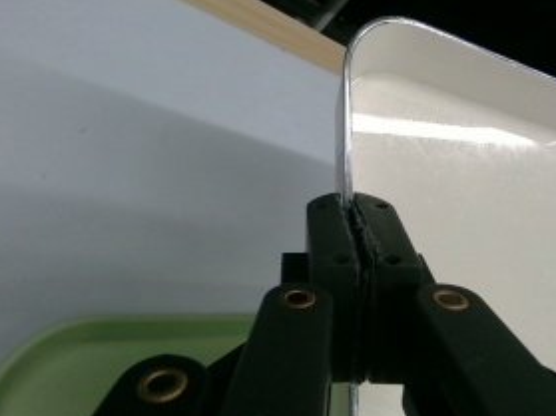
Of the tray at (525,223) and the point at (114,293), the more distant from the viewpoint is the point at (114,293).
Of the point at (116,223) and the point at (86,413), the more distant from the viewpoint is the point at (116,223).
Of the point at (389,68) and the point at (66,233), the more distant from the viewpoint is the point at (66,233).
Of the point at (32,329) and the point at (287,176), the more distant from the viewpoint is the point at (287,176).
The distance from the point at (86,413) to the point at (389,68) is 6.3 inches.
